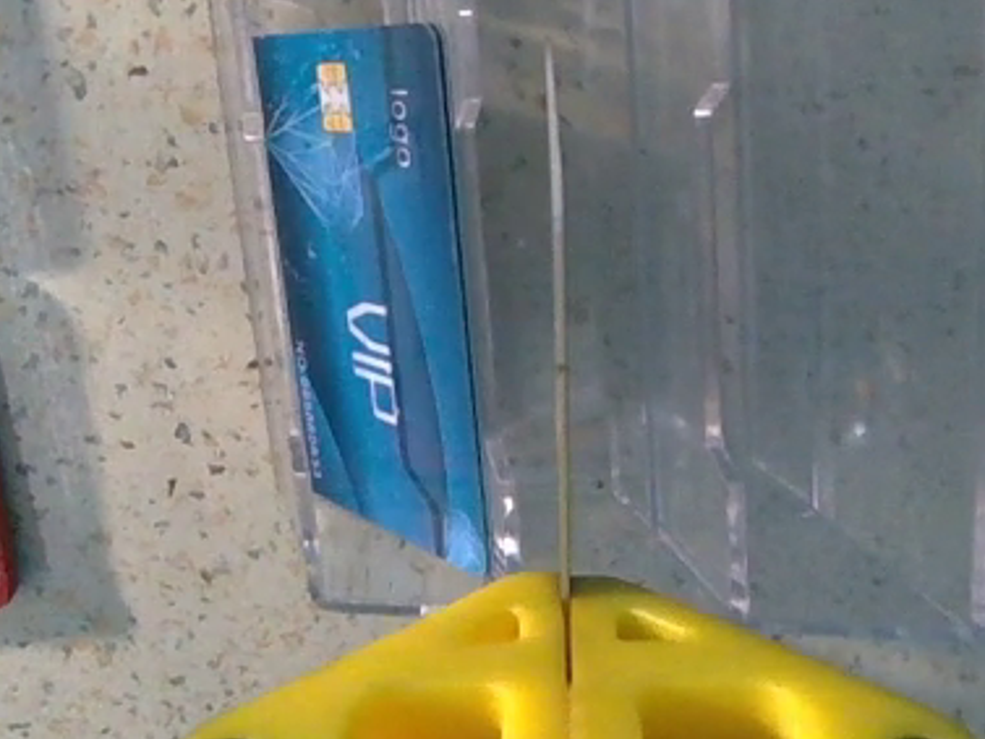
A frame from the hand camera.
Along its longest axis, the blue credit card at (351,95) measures 3.1 inches.
